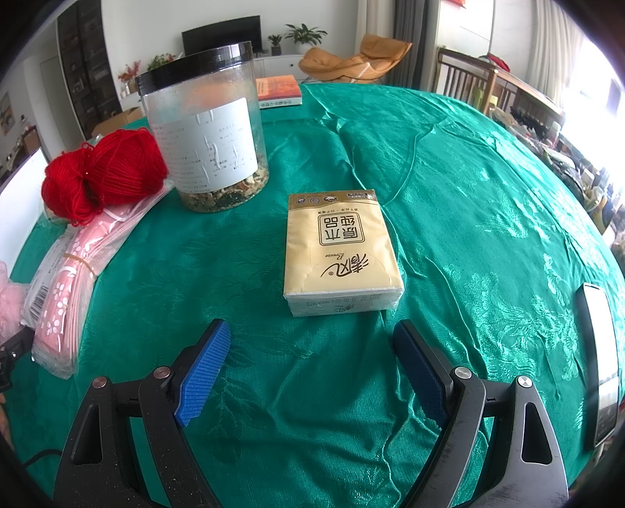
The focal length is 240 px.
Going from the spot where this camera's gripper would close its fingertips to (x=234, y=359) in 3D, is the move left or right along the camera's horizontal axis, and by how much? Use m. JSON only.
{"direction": "left", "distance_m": 0.042}

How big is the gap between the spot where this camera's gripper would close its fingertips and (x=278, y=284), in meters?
0.03

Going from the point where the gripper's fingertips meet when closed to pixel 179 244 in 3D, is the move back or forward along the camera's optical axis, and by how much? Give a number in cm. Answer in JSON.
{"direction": "forward", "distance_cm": 4.0}

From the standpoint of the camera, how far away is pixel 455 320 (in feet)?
0.42

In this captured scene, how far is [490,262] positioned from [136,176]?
29.0cm

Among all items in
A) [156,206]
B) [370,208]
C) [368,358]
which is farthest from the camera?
[156,206]

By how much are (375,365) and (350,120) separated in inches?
12.50

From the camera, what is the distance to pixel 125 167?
0.14 meters

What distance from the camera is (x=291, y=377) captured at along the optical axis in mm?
113

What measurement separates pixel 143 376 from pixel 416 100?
0.62 meters

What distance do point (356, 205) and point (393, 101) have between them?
0.41m

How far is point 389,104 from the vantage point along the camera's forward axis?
374 mm

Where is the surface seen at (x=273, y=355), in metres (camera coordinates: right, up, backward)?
(-0.019, -0.051, -0.120)

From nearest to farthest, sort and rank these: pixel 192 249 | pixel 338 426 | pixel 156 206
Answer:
pixel 338 426
pixel 192 249
pixel 156 206

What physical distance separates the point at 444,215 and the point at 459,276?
65mm

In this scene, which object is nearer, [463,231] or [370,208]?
[370,208]

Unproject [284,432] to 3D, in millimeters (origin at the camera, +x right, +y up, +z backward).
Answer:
(-12, -84, -95)

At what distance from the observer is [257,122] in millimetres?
165

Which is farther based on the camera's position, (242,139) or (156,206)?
(156,206)

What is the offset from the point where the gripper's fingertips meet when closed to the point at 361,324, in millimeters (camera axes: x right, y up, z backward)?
(27, 0, 0)

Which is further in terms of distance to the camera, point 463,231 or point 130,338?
point 463,231

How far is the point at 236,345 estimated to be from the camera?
12.3 cm

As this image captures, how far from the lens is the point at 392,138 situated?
27.3cm

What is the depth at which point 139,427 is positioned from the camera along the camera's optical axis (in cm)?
8.7

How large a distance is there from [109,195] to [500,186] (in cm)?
40.7

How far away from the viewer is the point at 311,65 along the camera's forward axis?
5.045 ft

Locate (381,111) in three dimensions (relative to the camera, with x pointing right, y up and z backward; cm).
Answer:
(12.1, 24.8, -34.2)
